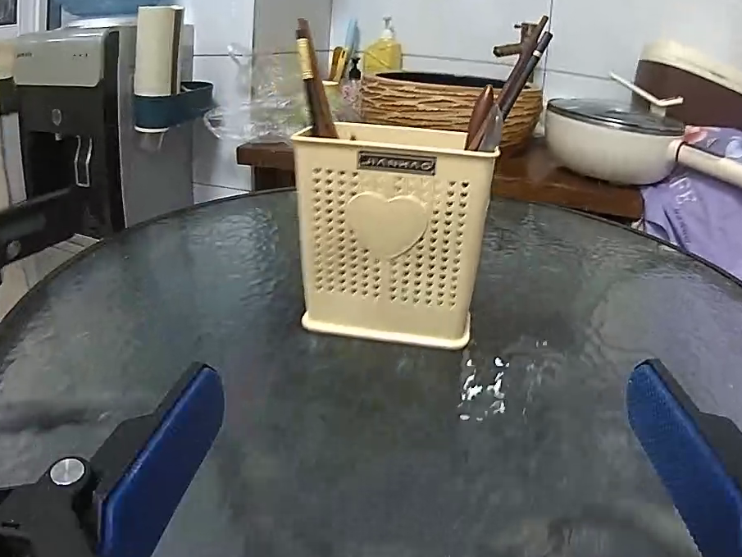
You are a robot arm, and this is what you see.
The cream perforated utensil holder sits 34.8 centimetres from the camera.
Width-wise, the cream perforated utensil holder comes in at 13.3 centimetres.
